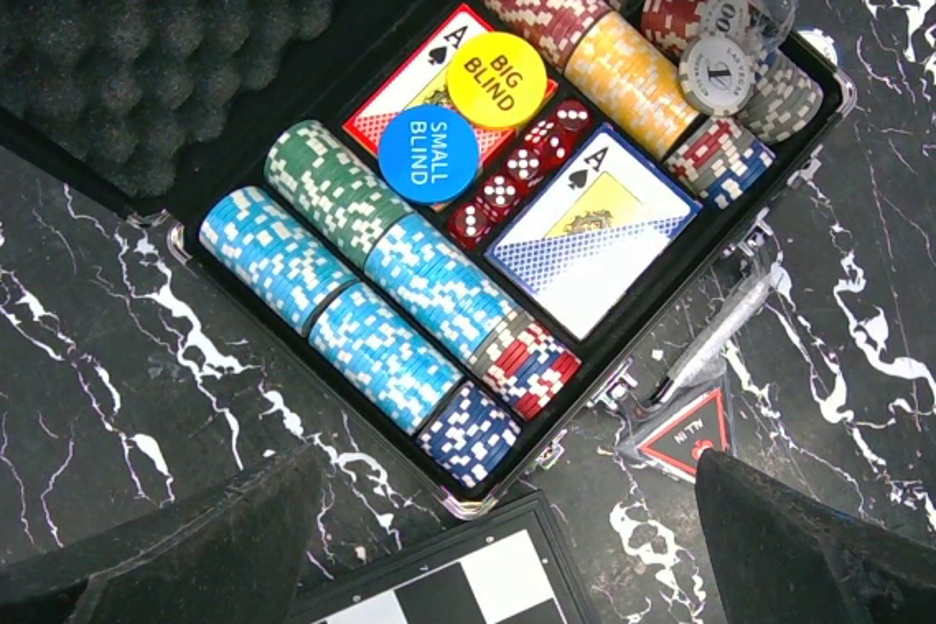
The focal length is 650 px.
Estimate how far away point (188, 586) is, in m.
0.091
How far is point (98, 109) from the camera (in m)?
0.249
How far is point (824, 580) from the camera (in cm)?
8.8
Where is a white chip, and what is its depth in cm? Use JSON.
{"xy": [717, 68], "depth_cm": 30.5}
